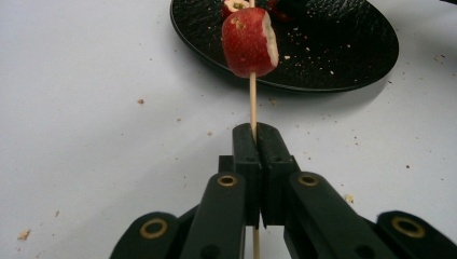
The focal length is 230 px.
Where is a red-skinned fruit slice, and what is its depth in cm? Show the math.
Pixel: (249, 43)
Endpoints: (223, 50), (275, 37)
Apparent size = sqrt((275 - 223)^2 + (50 - 37)^2) = 54 px
True size: about 2.1 cm
Distance = focal length * true size / apparent size = 230 * 2.1 / 54 = 8.9 cm
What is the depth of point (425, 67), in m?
0.226
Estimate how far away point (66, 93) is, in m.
0.167
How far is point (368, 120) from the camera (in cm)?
17.8
